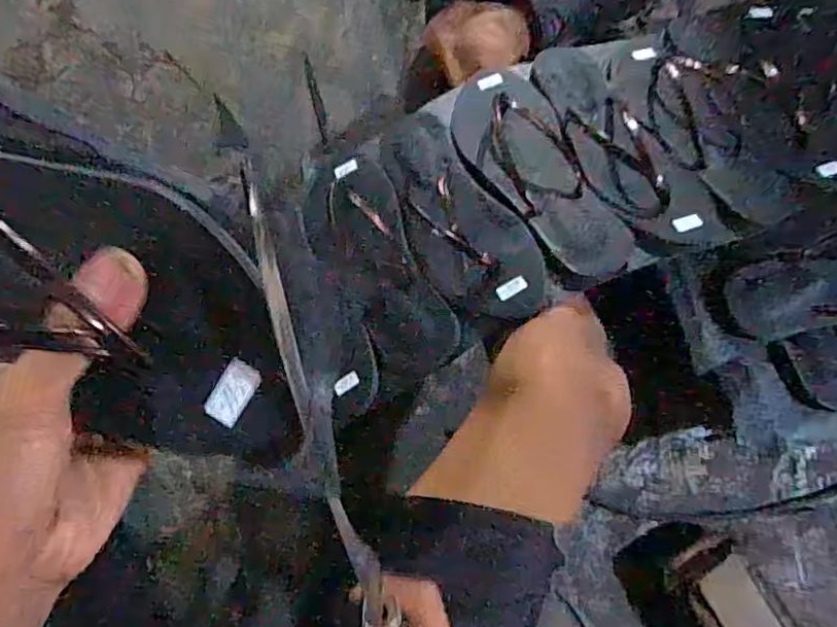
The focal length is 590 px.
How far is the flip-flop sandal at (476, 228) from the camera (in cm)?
55.2
